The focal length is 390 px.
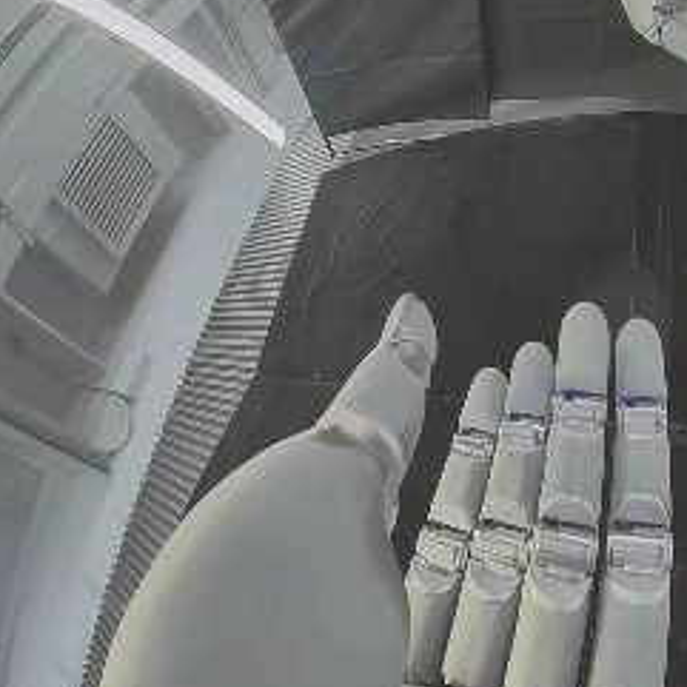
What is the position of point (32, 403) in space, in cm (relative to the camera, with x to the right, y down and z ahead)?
(-181.7, 17.5, 186.7)

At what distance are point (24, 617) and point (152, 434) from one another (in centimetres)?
130.0

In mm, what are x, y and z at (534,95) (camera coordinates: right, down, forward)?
(609, -690, 1148)

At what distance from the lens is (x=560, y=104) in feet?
3.55

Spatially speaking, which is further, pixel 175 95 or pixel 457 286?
pixel 175 95

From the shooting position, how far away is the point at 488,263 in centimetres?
93.1

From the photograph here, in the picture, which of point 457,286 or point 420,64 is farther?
point 420,64

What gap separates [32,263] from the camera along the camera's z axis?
1.87 metres

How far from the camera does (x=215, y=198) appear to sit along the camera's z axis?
2280 millimetres

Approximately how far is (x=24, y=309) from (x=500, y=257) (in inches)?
94.03

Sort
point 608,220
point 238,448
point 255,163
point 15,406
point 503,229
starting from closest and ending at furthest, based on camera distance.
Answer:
1. point 608,220
2. point 503,229
3. point 238,448
4. point 15,406
5. point 255,163

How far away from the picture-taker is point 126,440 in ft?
5.28

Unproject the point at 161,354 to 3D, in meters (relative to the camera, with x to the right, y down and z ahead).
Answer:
(-0.872, 0.014, 1.771)

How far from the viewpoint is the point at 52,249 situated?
6.042 ft

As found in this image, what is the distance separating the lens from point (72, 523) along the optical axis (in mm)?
1590

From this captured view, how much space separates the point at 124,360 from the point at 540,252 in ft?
6.54

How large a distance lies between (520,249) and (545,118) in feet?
1.54

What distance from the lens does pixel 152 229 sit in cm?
229.3

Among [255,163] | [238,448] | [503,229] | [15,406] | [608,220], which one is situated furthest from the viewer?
[255,163]

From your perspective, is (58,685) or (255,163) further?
(255,163)

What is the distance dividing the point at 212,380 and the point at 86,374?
50.76 inches

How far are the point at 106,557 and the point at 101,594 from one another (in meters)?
0.13

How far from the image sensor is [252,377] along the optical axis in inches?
49.85
